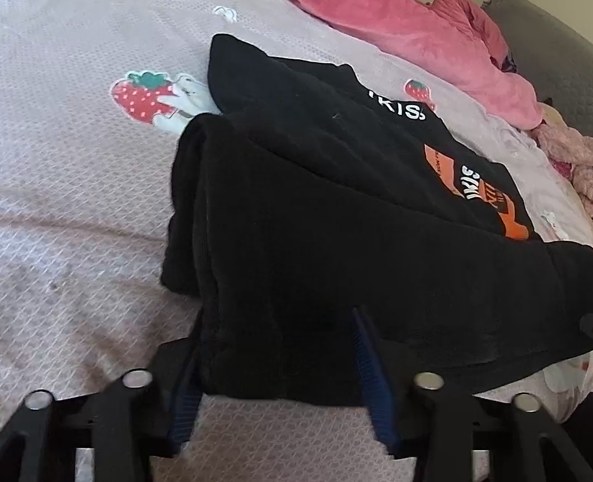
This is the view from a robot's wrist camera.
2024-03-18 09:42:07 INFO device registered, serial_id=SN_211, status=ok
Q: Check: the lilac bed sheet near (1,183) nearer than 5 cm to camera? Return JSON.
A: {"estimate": false}
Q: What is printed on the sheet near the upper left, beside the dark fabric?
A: A red strawberry with green leaves
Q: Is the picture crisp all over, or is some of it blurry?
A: Some of it is blurry, especially the gripper
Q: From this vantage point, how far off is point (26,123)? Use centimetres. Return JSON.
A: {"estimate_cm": 15.1}
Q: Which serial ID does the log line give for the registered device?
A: SN_211
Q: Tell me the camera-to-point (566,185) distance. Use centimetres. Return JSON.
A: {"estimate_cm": 83.8}
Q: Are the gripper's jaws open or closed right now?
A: The gripper's jaws are spread open.
